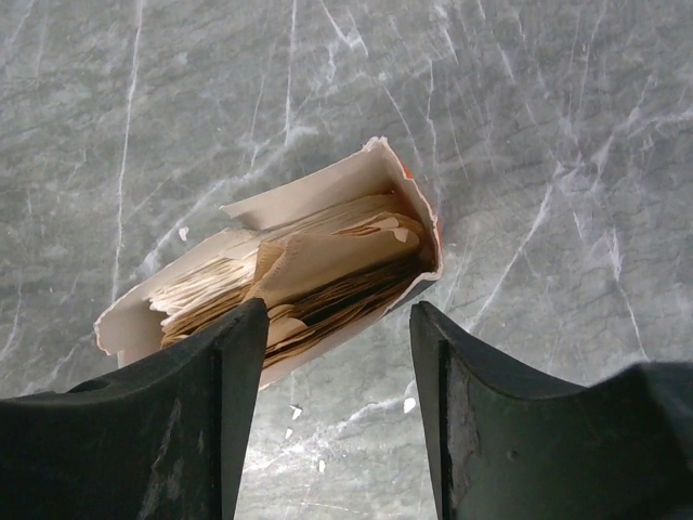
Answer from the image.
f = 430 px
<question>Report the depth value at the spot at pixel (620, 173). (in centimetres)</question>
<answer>It's about 25.9 centimetres away.</answer>
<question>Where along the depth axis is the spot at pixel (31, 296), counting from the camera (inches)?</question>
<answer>Approximately 12.5 inches.</answer>
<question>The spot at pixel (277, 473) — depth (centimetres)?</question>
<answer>About 29.7 centimetres.</answer>
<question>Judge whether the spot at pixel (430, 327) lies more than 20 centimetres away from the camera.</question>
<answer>No.</answer>
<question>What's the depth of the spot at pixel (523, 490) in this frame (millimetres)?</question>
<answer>Depth: 60 millimetres.</answer>
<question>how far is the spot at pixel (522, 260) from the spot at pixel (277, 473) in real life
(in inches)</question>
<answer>Estimated: 8.7 inches.</answer>
